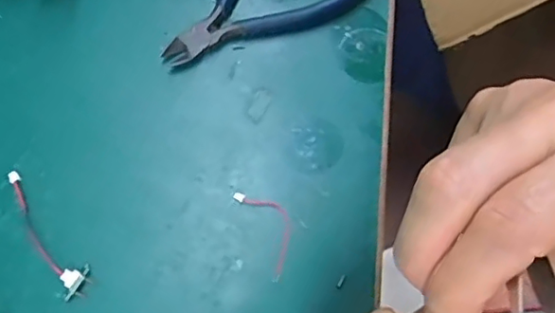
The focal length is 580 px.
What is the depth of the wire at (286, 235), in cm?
26.7
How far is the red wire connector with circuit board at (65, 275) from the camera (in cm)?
26.1
